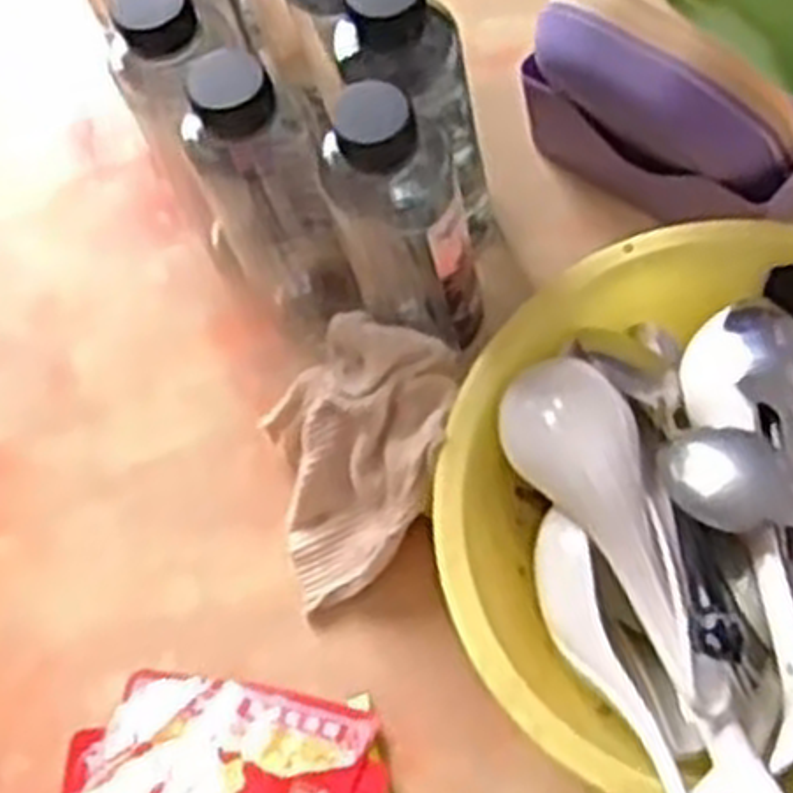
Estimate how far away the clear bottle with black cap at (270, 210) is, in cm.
61.0
